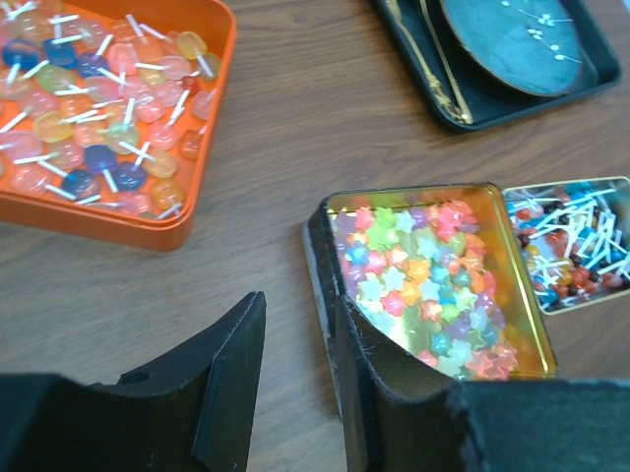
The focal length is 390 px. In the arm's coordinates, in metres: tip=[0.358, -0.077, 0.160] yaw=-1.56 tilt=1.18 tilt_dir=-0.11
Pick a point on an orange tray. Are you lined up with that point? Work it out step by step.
Orange tray: pixel (209, 19)
Going straight down, the gripper lands at: (249, 333)
Error right in the image ≈ -0.052 m
Error up in the image ≈ 0.235 m
Image right, in the arm's axes = (cos(yaw), sin(yaw)) = (cos(-1.56), sin(-1.56)) = (0.011, -1.000)
Image up, in the arm's axes = (-sin(yaw), cos(yaw)) = (1.000, 0.011)
Move = error right * image right + error up * image up = -0.052 * (0.011, -1.000) + 0.235 * (1.000, 0.011) = (0.234, 0.055) m
Target = tip + move = (0.358, -0.077) + (0.234, 0.055) = (0.592, -0.022) m
Distance to move = sqrt(0.234^2 + 0.055^2) = 0.240 m
Lined up (within 0.02 m)? 0.240 >= 0.02, so no
